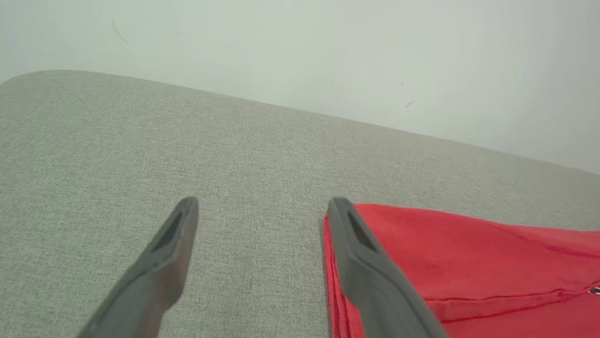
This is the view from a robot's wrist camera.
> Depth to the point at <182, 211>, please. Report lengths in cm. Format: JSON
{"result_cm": 9.2}
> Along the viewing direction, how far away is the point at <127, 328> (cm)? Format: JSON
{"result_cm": 5.9}
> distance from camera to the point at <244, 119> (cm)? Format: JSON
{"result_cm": 38.6}
